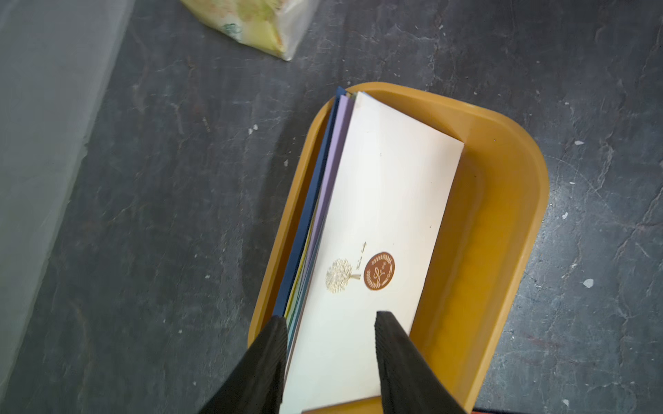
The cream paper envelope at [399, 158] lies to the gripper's right.
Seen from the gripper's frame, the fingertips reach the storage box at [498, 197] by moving 126 millimeters right, 10 millimeters up and 93 millimeters forward.
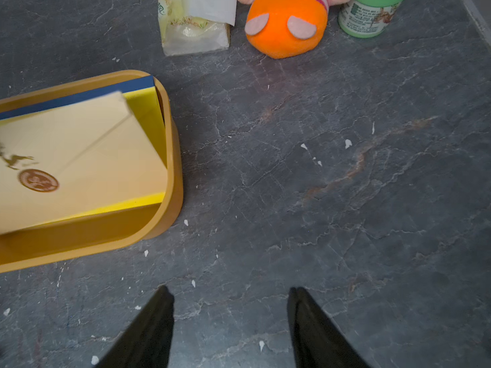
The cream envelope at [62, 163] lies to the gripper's left.
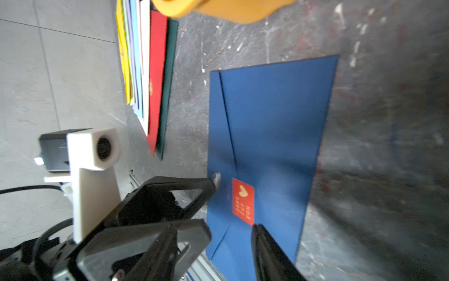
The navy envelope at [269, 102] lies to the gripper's right.
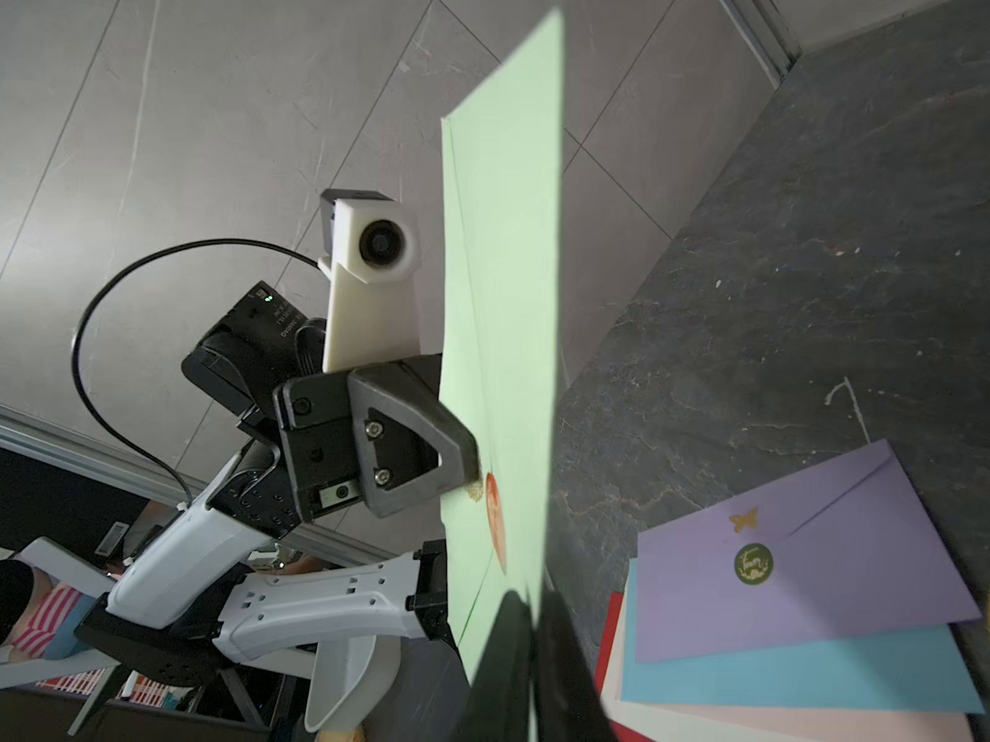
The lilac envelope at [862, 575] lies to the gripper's right.
